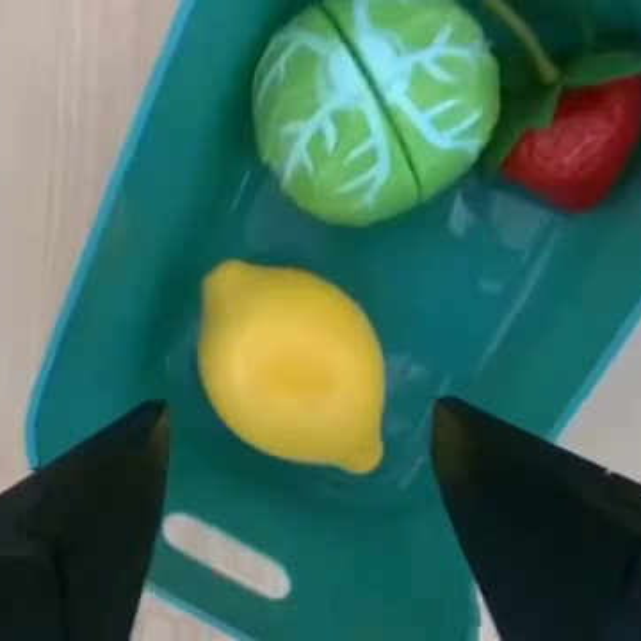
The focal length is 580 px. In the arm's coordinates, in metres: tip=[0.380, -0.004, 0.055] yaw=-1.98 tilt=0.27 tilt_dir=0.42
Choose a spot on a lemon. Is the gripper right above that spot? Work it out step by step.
Lemon: at (292, 373)
Spot straight below the gripper: (306, 401)
Offset right in the picture ≈ -0.004 m
Offset up in the picture ≈ 0.006 m
Picture right, in the arm's axes = (cos(yaw), sin(yaw)) = (cos(-1.98), sin(-1.98)) = (-0.398, -0.917)
Picture up, in the arm's axes = (-sin(yaw), cos(yaw)) = (0.917, -0.398)
Move = offset right × picture right + offset up × picture up = -0.004 × (-0.398, -0.917) + 0.006 × (0.917, -0.398) = (0.007, 0.001) m
Target = tip + move = (0.380, -0.004) + (0.007, 0.001) = (0.387, -0.003) m
Distance to move = √(0.007² + 0.001²) = 0.007 m
Lined up (within 0.02 m)? 0.007 < 0.02, so yes
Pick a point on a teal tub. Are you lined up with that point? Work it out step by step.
Teal tub: at (118, 358)
Spot straight below the gripper: (306, 401)
Offset right in the picture ≈ -0.048 m
Offset up in the picture ≈ 0.003 m
Picture right, in the arm's axes = (cos(yaw), sin(yaw)) = (cos(-1.98), sin(-1.98)) = (-0.398, -0.917)
Picture up, in the arm's axes = (-sin(yaw), cos(yaw)) = (0.917, -0.398)
Move = offset right × picture right + offset up × picture up = -0.048 × (-0.398, -0.917) + 0.003 × (0.917, -0.398) = (0.022, 0.043) m
Target = tip + move = (0.380, -0.004) + (0.022, 0.043) = (0.402, 0.039) m
Distance to move = √(0.022² + 0.043²) = 0.048 m
Lined up (within 0.02 m)? 0.048 ≥ 0.02, so no
